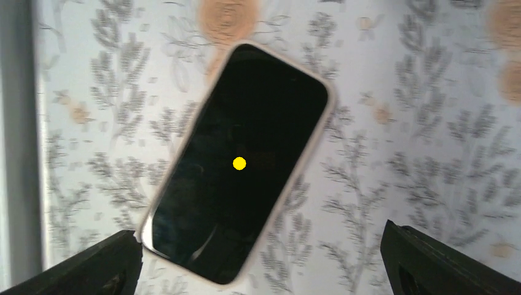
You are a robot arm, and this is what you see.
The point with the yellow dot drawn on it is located 8.7cm from the end effector's fingertips.
